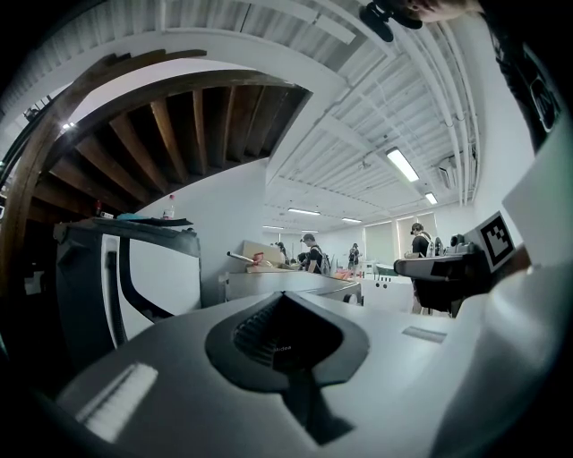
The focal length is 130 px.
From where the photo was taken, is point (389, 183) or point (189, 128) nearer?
point (189, 128)

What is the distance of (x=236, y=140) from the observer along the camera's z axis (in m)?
1.410

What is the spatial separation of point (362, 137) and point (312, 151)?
0.845m

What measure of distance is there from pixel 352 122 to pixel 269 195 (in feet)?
9.196

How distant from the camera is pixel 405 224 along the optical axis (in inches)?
190.92

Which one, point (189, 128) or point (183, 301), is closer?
point (183, 301)

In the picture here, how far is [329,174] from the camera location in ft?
9.214

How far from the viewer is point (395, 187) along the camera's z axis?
2.981m

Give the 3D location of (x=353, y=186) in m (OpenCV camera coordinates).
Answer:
(1.839, -1.055, 3.216)

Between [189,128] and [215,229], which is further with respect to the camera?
[215,229]

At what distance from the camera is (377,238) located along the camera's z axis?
17.775ft

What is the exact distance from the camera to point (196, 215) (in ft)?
5.064

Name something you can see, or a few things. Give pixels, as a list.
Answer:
- machine (287,284)

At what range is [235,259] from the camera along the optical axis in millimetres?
1737

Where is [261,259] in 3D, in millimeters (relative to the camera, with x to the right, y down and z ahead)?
(-198, 315, 1252)

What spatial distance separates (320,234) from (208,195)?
5.815 metres

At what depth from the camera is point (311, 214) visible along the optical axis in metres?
5.099

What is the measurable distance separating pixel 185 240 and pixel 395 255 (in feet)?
22.579
